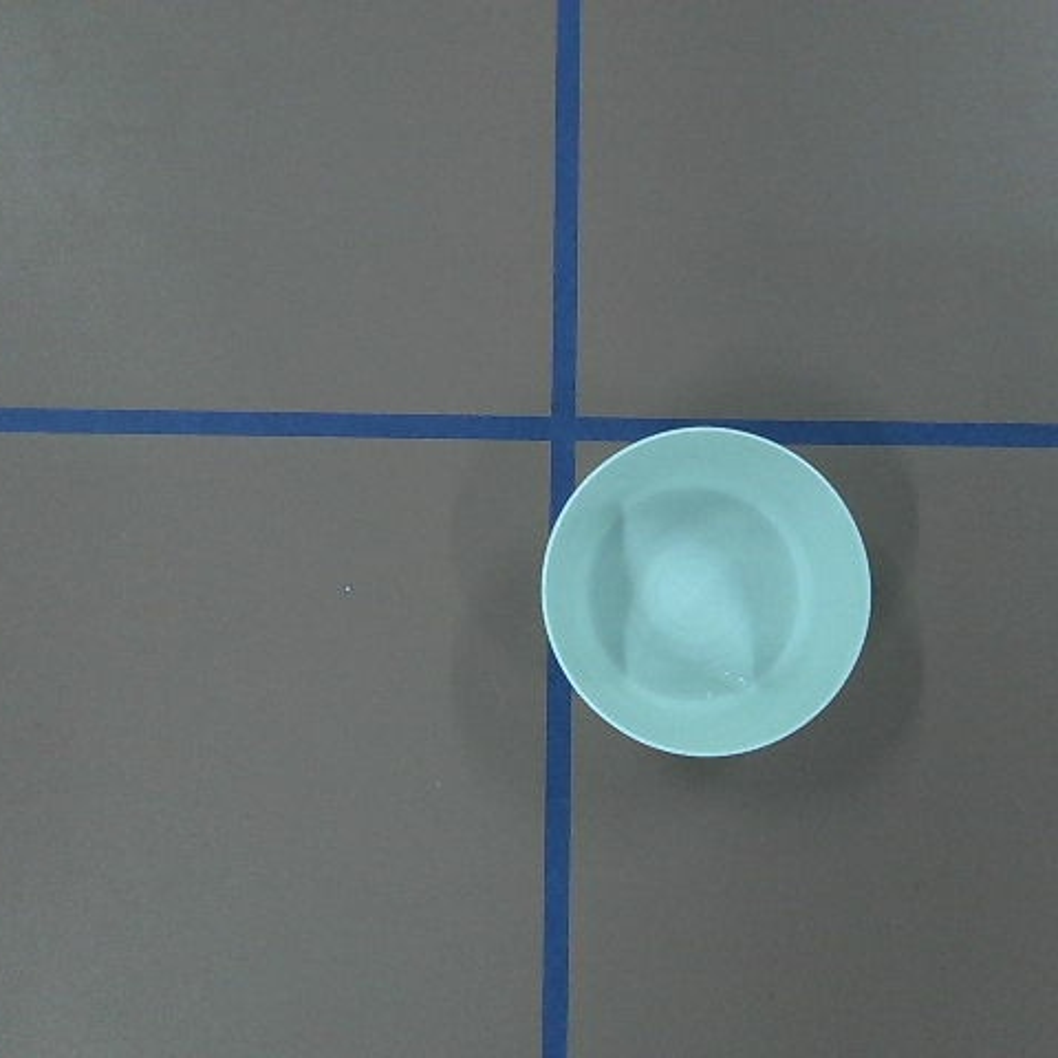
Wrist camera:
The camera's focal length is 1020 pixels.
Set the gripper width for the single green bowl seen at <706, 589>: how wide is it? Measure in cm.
12.1cm.
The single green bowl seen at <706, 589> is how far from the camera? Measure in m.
0.416m.
